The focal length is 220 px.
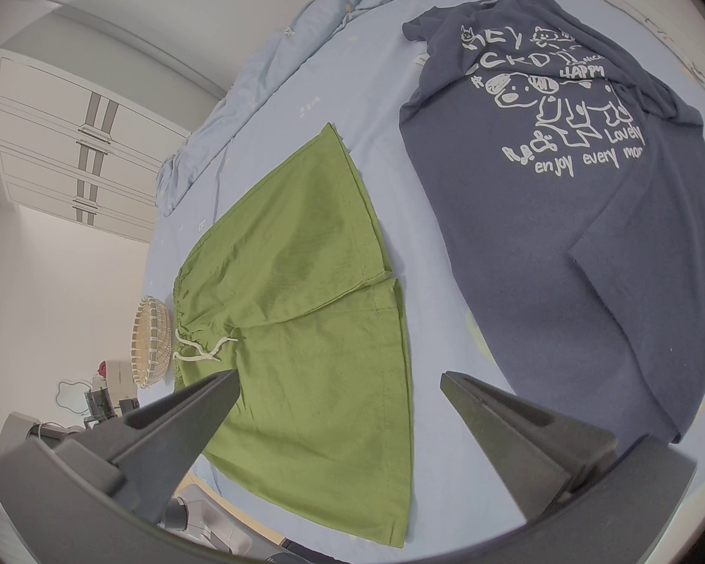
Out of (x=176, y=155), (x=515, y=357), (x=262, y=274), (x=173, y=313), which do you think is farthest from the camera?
(x=176, y=155)

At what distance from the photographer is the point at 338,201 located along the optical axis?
9.48 inches

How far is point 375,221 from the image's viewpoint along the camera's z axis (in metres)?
0.212

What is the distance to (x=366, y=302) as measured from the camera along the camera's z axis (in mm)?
204

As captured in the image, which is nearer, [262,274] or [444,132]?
[444,132]

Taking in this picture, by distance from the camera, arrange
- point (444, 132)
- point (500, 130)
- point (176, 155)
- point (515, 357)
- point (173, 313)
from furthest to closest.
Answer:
point (176, 155), point (173, 313), point (444, 132), point (500, 130), point (515, 357)

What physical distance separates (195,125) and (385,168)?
141.3 centimetres

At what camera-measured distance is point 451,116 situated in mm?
185

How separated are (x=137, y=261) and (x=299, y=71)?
2.727 meters

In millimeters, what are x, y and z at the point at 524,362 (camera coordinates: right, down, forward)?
(116, 55, 125)

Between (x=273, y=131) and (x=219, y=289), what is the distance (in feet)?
1.106

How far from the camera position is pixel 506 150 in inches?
6.08

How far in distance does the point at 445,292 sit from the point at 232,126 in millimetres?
732

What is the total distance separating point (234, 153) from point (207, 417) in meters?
0.628

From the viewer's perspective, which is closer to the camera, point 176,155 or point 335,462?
point 335,462

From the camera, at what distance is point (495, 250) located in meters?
0.148

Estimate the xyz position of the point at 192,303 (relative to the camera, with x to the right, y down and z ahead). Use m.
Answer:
(-0.306, 0.045, 0.365)

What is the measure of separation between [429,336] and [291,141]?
0.370 metres

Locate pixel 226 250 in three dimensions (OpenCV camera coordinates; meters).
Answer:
(-0.221, -0.053, 0.350)

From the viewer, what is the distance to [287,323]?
25.6cm

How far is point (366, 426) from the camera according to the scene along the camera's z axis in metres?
0.183

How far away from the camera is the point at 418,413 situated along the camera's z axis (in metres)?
0.163
